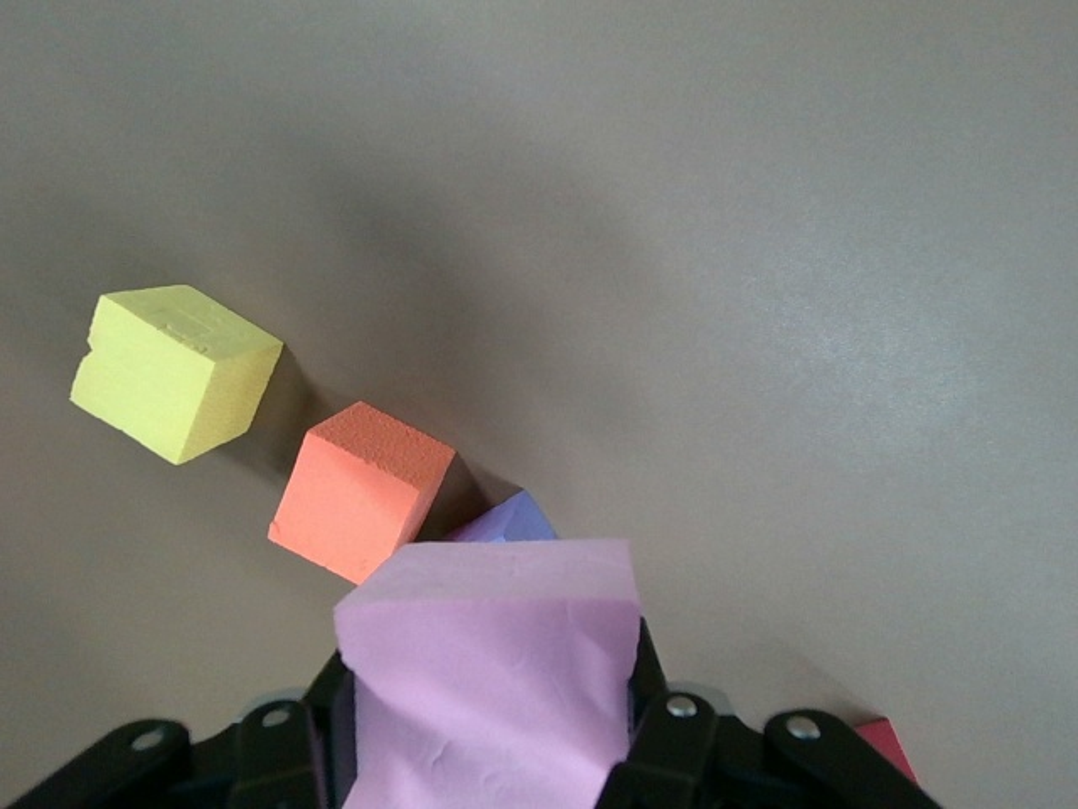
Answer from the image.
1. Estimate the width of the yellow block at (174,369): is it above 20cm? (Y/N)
N.
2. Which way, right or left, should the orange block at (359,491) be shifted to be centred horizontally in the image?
Right.
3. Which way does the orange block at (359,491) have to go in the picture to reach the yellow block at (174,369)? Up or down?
Up.
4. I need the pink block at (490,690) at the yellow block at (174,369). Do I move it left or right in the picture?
Left.
